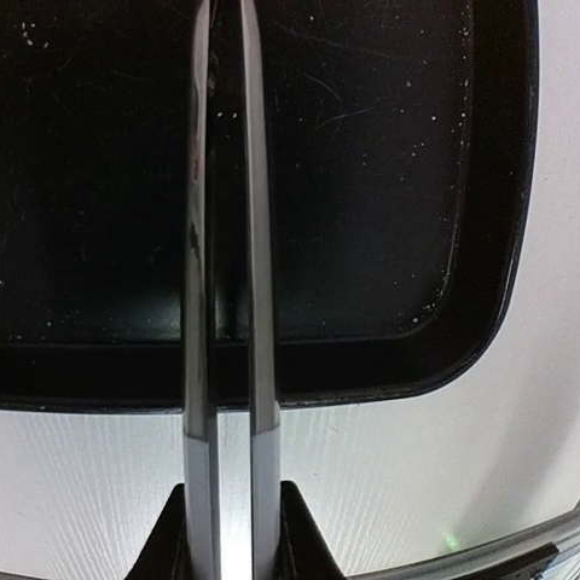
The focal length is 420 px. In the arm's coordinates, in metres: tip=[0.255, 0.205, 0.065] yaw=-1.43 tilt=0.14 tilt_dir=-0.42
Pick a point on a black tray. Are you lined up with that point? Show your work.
Black tray: at (23, 169)
Where the gripper would land: (225, 396)
Gap right in the picture ≈ -0.068 m
Gap up in the picture ≈ 0.078 m
Picture right, in the arm's axes = (cos(yaw), sin(yaw)) = (cos(-1.43), sin(-1.43)) = (0.140, -0.990)
Picture up, in the arm's axes = (-sin(yaw), cos(yaw)) = (0.990, 0.140)
Move = gap right × picture right + gap up × picture up = -0.068 × (0.140, -0.990) + 0.078 × (0.990, 0.140) = (0.068, 0.078) m
Target = tip + move = (0.255, 0.205) + (0.068, 0.078) = (0.323, 0.283) m
Distance to move = √(0.068² + 0.078²) = 0.103 m
Lined up (within 0.02 m)? 0.103 ≥ 0.02, so no
